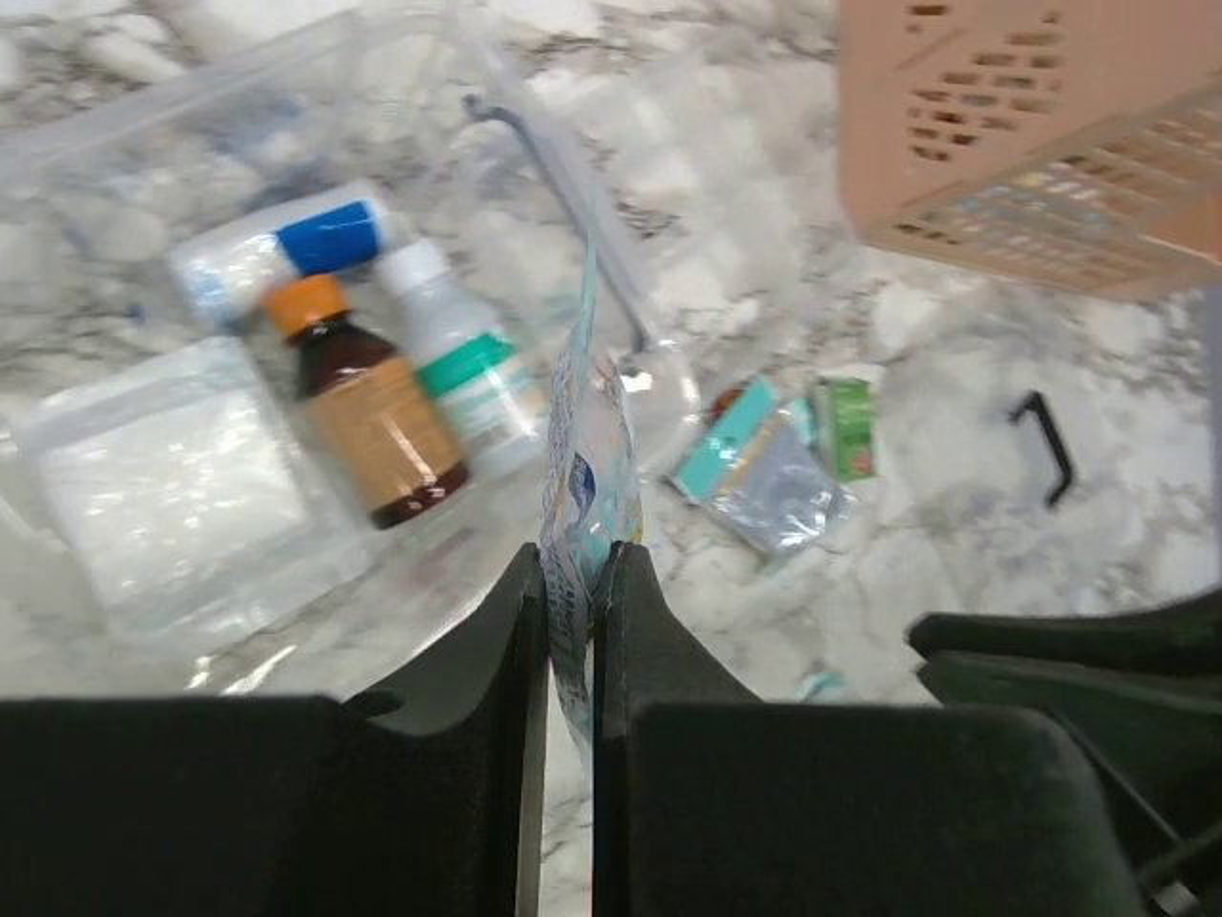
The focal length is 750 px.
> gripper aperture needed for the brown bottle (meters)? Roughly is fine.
0.04 metres
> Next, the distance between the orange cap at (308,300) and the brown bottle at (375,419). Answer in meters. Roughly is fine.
0.05 metres
